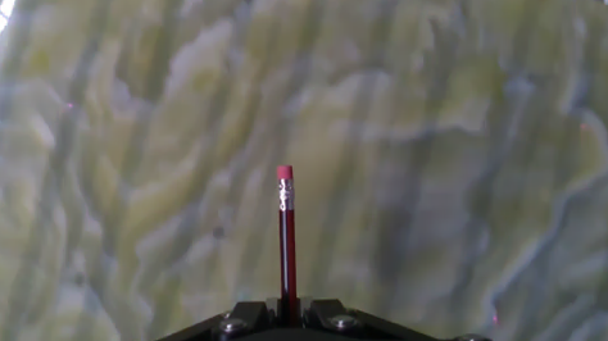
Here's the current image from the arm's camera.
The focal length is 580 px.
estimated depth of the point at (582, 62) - 33.3 cm.
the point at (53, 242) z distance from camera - 32.6 cm.
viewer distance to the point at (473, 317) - 33.0 cm.
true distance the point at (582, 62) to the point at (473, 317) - 15.8 cm.
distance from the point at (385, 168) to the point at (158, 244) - 13.5 cm.
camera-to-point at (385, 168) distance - 33.0 cm.
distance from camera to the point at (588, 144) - 33.2 cm.
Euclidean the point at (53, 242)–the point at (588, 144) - 30.7 cm.
